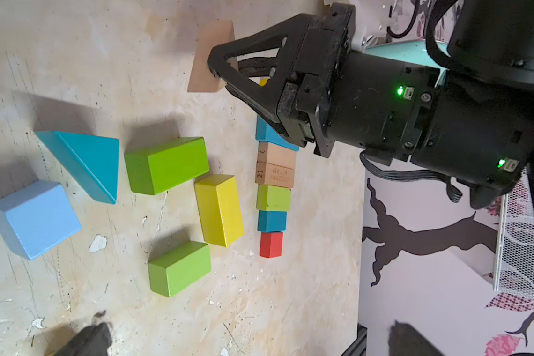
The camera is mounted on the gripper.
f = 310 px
### If you use the light green block at (185,264) as a reference, is the tan block at (275,155) on the left or the right in the photo?
right

### In image coordinates, must the light green block at (185,264) move up or down to reach the tan block at (275,155)?
up

### gripper goes 300 millimeters forward, fingertips short of the light green block at (185,264)? Reply YES or NO.
NO

